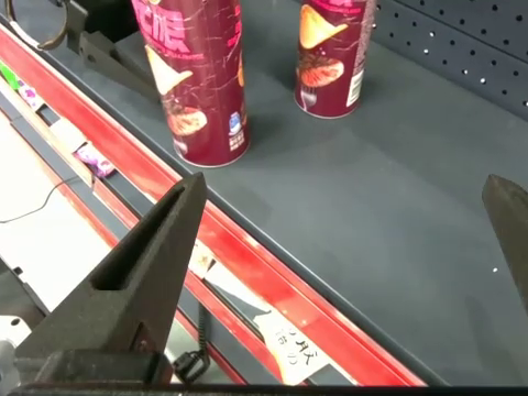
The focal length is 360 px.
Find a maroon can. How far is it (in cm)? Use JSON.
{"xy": [190, 29], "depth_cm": 20.4}
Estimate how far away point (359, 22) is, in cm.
26.7
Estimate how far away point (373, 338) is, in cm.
22.9
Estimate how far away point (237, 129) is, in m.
0.283
